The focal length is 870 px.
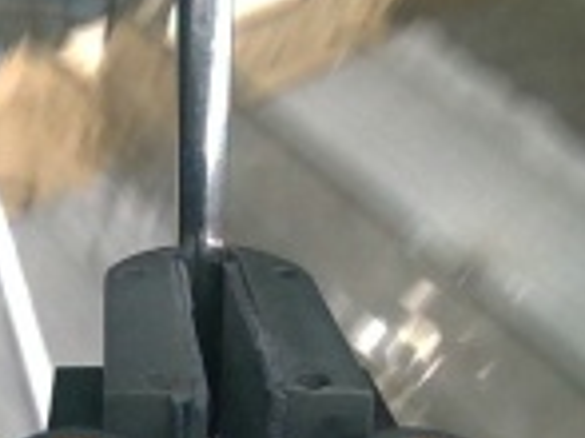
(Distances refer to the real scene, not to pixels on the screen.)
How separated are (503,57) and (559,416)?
0.507ft

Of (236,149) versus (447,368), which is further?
(236,149)

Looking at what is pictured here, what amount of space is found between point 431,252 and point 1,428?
0.168m

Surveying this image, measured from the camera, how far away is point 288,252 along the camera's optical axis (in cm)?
31.5

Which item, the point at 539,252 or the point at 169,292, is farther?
the point at 539,252

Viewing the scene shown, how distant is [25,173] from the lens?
29.6 cm

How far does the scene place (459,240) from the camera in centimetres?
33.7

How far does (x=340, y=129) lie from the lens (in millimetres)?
367

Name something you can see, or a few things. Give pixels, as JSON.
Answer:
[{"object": "thin metal rod", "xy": [204, 29]}]

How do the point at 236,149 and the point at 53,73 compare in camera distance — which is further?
the point at 236,149

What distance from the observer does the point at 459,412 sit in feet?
0.934

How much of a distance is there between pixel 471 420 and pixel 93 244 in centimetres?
13.4

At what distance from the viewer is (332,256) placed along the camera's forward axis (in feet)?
1.046

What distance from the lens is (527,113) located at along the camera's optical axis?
1.253ft

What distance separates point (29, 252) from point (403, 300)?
0.130 metres

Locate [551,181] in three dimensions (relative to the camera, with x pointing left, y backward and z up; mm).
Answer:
(-99, -370, 14)

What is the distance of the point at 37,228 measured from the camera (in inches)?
11.53

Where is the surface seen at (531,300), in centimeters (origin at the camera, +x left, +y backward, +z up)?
(-8.1, -32.4, -2.9)
